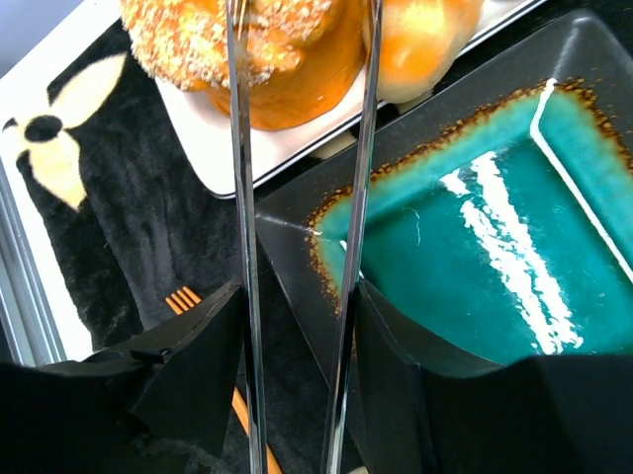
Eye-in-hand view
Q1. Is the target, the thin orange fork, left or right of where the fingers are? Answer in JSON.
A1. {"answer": "left"}

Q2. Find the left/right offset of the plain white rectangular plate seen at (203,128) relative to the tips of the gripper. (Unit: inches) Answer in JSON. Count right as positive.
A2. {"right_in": -2.7}

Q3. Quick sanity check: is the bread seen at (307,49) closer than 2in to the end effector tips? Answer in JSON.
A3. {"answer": false}

